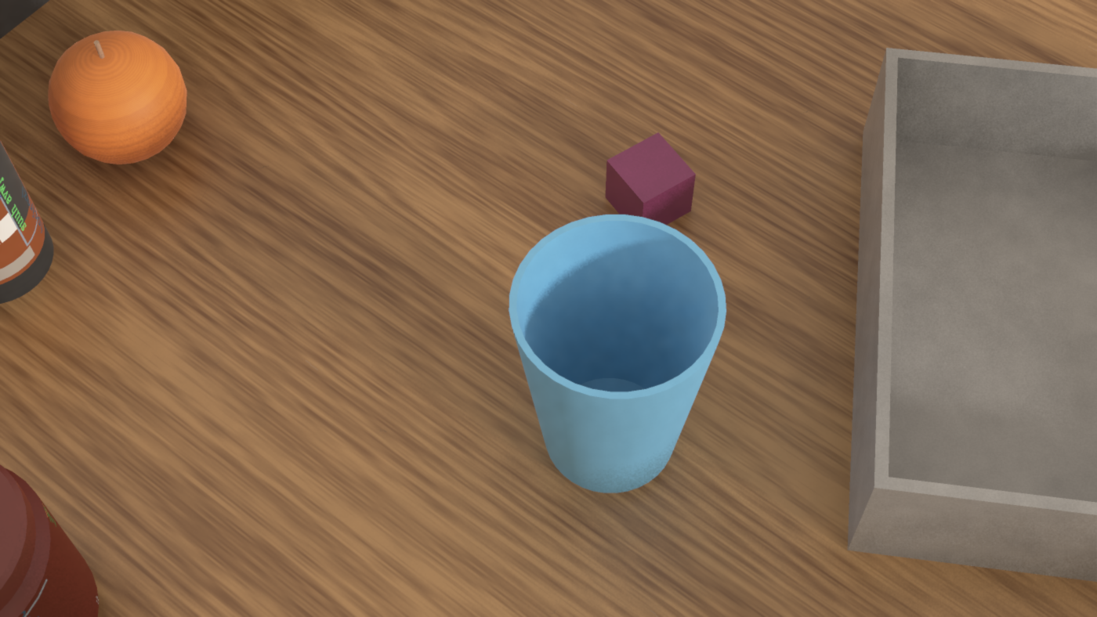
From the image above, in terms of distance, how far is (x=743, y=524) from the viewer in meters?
0.647

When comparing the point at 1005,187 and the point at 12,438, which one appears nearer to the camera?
the point at 12,438

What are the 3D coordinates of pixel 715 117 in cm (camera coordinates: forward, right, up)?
(76.5, 8.6, 9.9)

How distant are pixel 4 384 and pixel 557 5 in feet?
1.142

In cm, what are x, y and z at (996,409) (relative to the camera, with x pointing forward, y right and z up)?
(67.2, 20.4, -4.6)

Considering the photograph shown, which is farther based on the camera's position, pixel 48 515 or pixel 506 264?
pixel 506 264

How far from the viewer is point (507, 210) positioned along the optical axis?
736 mm

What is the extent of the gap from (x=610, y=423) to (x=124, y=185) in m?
0.311

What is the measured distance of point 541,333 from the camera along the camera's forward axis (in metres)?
0.623

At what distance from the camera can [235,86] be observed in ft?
2.555

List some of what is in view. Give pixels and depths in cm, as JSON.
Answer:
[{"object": "cube", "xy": [650, 182], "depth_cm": 70.6}]

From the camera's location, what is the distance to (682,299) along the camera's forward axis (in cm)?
61.2

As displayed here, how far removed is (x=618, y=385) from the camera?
67.8 cm

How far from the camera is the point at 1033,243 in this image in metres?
0.719

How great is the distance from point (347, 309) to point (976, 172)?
320mm

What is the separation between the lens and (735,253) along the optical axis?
0.721 metres

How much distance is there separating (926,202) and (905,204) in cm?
1.1

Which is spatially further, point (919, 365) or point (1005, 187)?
point (1005, 187)
